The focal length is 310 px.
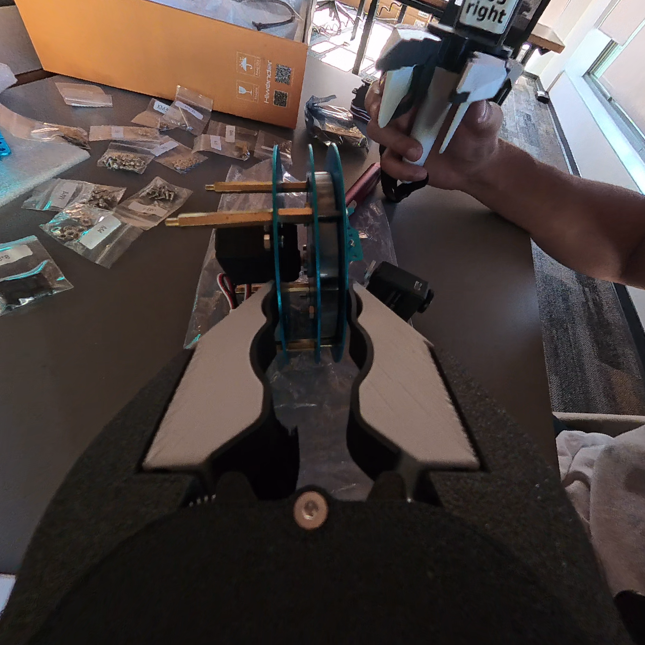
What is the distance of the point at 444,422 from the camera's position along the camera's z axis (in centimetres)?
7.2

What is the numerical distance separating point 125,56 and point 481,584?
48.5 centimetres

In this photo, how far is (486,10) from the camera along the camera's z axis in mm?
246

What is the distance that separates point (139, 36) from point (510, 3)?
0.348 metres

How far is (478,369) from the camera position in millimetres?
248

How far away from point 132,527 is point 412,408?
61 mm

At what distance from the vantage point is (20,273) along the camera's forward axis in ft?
0.628

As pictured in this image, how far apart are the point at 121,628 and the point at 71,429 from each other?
0.157 m

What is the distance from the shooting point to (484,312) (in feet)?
0.945

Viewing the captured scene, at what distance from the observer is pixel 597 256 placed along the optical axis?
358 mm

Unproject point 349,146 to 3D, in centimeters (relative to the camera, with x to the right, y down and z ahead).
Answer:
(3.6, -23.5, 39.9)

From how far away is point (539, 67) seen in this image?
442.6cm

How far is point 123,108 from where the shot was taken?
323mm

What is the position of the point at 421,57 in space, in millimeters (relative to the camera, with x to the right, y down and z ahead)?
(71, -191, 215)

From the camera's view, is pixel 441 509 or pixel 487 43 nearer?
pixel 441 509

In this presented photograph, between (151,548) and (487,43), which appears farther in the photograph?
(487,43)

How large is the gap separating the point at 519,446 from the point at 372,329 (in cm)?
4.9

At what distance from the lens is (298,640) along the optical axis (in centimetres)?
4.0

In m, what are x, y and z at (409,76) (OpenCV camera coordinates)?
(0.066, -0.187, 0.228)
